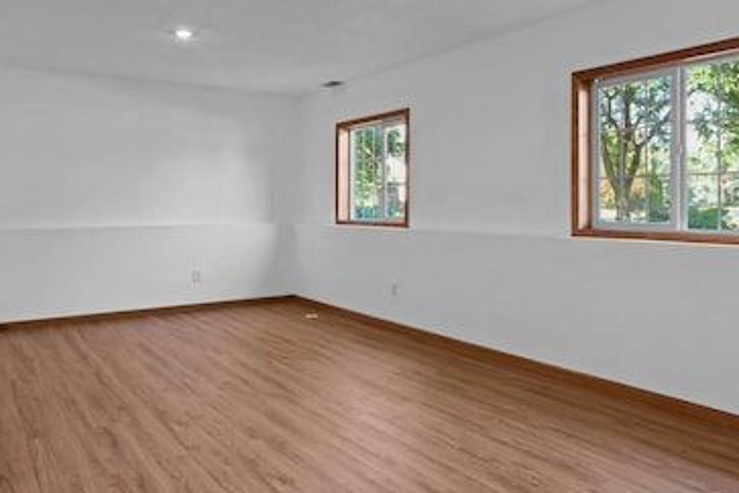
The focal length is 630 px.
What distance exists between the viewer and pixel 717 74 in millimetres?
3545

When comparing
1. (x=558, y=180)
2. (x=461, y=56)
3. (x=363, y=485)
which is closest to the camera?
(x=363, y=485)

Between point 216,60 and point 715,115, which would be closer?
point 715,115

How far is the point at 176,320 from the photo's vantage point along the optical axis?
6.10m

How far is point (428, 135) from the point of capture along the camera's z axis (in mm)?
5426

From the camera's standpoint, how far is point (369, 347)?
5.09 m

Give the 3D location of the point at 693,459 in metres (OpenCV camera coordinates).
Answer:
(1.45, 0.95, 2.94)

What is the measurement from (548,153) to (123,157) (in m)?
4.18

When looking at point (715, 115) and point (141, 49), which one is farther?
point (141, 49)

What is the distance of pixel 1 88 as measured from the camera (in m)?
5.59

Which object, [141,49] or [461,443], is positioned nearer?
[461,443]

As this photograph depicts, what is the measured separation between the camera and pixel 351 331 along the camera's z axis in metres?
5.72

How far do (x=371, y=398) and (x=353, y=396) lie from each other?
115mm

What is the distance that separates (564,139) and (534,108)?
1.19 feet

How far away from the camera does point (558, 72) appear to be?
424 cm

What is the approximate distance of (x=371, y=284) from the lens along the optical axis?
6.08 meters

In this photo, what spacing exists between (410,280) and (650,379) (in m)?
2.27

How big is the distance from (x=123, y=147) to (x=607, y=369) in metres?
4.88

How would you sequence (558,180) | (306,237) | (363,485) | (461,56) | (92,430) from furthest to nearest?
(306,237) > (461,56) > (558,180) > (92,430) > (363,485)

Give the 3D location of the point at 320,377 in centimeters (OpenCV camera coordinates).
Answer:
(-32, 86, 419)

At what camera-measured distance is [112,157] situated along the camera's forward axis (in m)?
6.21

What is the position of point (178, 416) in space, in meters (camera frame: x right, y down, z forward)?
(-1.03, 0.91, 3.40)

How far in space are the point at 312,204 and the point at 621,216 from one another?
3931mm
